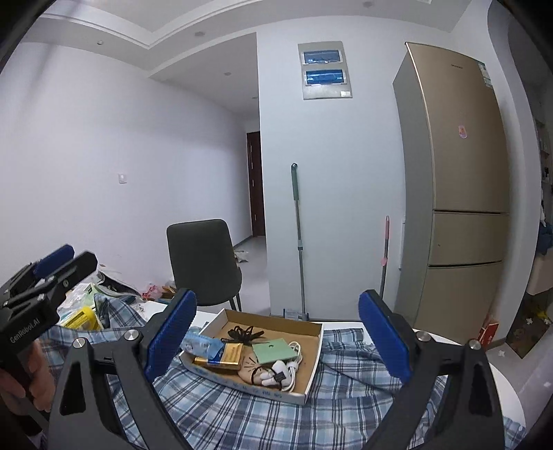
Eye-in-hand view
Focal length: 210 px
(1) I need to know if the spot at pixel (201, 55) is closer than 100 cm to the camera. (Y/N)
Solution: N.
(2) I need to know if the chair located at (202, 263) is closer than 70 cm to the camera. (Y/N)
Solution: N.
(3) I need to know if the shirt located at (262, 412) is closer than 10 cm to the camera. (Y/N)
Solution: N.
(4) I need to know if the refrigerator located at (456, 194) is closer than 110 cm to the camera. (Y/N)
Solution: Y.
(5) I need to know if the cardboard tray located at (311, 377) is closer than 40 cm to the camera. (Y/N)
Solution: Y.
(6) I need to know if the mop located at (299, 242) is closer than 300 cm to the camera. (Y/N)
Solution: Y.
